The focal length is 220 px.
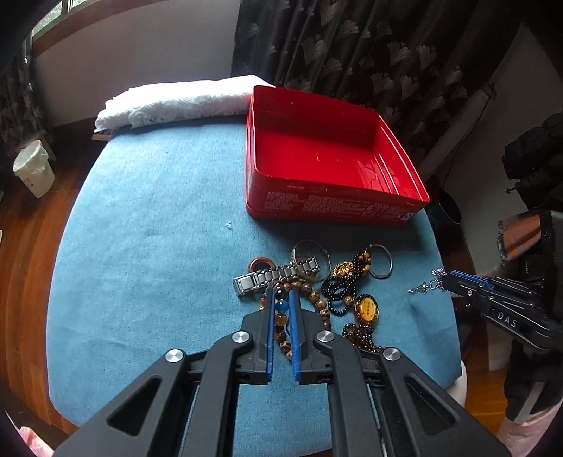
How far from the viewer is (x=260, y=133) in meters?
0.327

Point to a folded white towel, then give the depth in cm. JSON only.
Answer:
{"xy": [176, 102], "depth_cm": 27.6}

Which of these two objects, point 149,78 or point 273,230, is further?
point 149,78

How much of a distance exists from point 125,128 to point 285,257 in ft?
1.192

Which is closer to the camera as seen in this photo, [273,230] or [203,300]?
[203,300]

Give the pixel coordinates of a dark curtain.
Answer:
[352, 46]

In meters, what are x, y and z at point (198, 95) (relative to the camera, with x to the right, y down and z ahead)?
(-0.141, -0.244, 0.288)

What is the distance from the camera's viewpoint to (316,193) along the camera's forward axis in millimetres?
218

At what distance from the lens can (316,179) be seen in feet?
0.996

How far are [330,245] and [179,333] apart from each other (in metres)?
0.193

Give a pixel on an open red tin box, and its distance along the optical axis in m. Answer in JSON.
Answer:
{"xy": [317, 151], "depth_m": 0.337}

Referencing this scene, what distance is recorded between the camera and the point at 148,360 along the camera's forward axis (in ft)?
0.490

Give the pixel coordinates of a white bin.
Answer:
(33, 169)

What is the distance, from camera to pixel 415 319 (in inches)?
9.17

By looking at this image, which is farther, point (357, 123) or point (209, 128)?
point (357, 123)

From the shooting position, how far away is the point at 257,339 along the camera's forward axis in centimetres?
7.6

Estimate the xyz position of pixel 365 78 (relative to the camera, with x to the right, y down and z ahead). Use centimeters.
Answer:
(39.4, -75.2, 74.7)

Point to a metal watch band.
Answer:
(260, 280)

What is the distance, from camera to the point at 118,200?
21.5 centimetres

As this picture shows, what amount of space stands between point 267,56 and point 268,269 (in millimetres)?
829

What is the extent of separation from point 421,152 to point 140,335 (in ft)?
4.869

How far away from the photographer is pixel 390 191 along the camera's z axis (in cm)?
33.7
